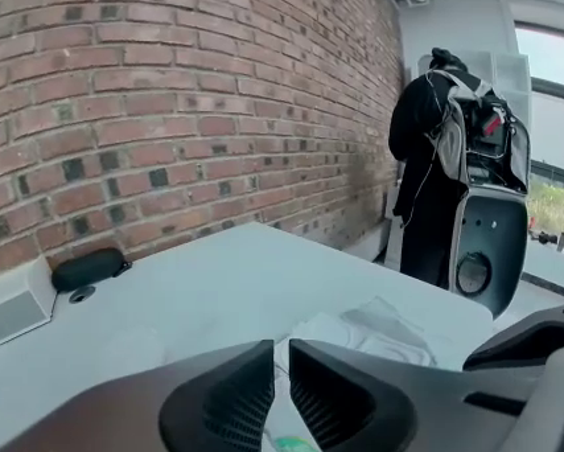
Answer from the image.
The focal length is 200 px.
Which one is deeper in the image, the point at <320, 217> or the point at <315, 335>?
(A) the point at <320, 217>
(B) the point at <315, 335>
A
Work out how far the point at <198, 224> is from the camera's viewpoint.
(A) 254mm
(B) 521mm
B
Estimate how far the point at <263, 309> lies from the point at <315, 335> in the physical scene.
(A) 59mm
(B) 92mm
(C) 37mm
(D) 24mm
B
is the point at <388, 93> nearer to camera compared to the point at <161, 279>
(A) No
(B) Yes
A
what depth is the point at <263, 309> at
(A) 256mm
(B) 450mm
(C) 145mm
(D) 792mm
A
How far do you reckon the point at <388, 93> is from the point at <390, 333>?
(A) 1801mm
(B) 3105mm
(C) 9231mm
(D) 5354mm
A
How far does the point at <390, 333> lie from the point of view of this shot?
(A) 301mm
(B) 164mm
B
